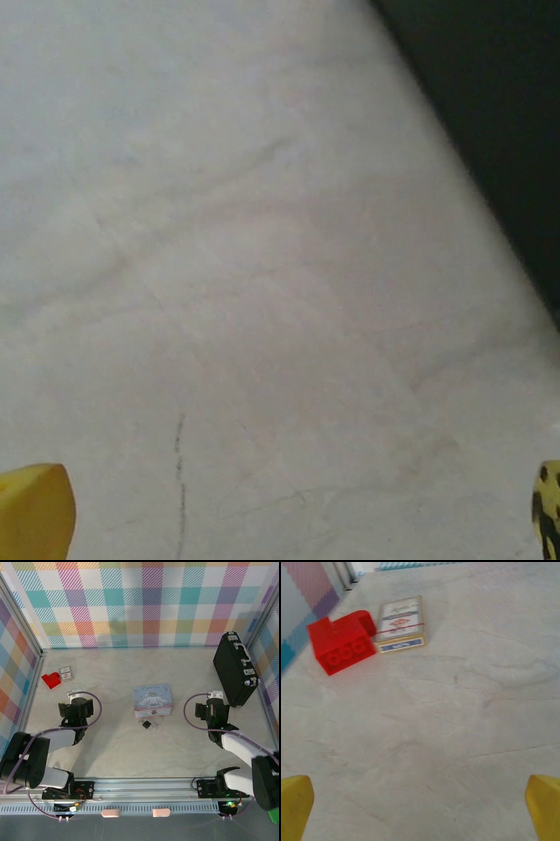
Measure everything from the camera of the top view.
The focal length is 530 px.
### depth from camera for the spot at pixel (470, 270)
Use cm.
21.3 centimeters.

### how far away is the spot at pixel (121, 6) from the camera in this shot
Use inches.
11.4 inches.

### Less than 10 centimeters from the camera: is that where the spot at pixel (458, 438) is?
No.

